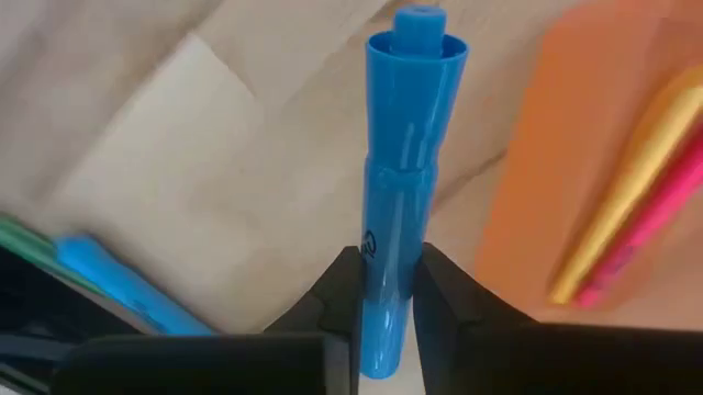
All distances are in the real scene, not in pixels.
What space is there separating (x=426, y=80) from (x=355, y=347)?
2.14 inches

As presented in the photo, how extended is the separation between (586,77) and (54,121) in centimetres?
25.2

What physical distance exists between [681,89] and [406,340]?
19.8 cm

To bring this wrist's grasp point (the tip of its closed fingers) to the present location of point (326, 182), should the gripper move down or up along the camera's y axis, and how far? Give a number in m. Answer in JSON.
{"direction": "up", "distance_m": 0.028}

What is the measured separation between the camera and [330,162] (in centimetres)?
18.0

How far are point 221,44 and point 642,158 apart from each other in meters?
0.20

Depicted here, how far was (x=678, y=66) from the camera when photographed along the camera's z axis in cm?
16.4

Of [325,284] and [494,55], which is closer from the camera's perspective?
[325,284]

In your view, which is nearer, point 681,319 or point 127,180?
point 127,180

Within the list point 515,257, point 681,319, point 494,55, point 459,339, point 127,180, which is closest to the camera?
point 459,339

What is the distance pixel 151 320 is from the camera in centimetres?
20.3

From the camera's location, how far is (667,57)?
16.2 centimetres

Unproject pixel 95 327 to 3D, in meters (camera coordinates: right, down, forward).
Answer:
(-0.150, 0.076, 0.210)

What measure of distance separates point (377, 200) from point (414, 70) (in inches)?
1.19

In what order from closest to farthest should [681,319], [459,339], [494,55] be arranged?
[459,339], [494,55], [681,319]

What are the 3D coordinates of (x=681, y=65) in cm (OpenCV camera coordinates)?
(15.4, -6.3, 16.3)

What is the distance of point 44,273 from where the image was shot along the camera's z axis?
0.20 metres

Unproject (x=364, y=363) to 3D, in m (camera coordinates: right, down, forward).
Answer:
(0.005, 0.051, 0.111)

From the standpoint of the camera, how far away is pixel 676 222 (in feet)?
0.66

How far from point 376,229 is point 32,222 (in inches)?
8.15

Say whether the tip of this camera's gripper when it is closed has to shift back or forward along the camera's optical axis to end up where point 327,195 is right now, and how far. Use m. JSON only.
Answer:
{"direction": "forward", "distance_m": 0.079}

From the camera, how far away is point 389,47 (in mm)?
71

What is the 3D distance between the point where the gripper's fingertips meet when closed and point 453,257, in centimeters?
11.1

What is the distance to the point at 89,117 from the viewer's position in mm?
168

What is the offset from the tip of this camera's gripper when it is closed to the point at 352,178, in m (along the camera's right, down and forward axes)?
(-0.009, -0.030, 0.075)

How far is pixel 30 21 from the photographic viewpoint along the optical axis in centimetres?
15.0

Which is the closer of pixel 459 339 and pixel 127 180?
pixel 459 339
